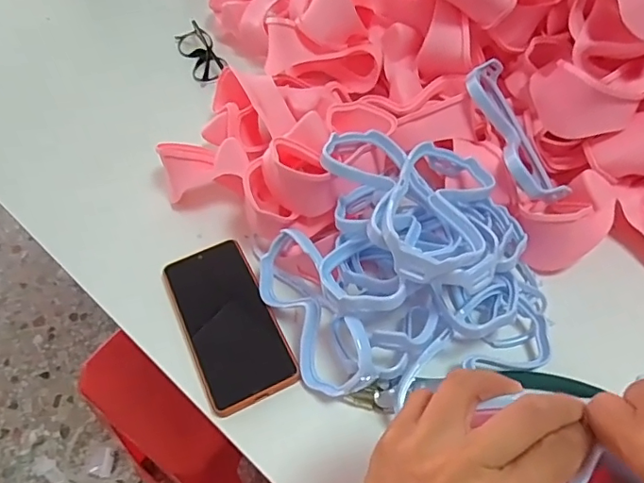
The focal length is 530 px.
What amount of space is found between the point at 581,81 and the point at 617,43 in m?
0.06

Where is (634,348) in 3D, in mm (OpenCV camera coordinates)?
(425, 146, 722)

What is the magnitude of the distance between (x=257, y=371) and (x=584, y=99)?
37.9 centimetres

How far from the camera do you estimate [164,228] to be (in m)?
0.57

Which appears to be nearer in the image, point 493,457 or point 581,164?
point 493,457

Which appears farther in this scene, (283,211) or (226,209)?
(226,209)

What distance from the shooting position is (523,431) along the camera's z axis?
0.699 ft

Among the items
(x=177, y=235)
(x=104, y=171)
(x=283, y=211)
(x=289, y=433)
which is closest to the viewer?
(x=289, y=433)

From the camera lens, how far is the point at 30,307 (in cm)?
145.3

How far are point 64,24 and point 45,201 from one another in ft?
1.37

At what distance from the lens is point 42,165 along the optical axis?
2.106 ft

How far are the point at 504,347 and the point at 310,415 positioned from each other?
177 millimetres

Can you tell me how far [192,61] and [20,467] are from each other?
3.361 ft

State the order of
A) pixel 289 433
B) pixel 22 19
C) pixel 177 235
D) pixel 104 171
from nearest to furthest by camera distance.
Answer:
pixel 289 433, pixel 177 235, pixel 104 171, pixel 22 19

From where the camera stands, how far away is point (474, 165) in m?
0.47

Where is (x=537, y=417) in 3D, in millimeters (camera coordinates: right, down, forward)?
(87, 71, 215)

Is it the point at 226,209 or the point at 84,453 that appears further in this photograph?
the point at 84,453

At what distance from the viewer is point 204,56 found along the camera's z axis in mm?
727

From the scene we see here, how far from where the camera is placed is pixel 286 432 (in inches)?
16.61

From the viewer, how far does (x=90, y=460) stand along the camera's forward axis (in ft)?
3.90

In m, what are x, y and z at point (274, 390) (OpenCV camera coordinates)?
(-0.039, 0.123, 0.436)

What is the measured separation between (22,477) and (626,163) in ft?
4.35

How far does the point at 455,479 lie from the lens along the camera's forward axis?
20.2cm
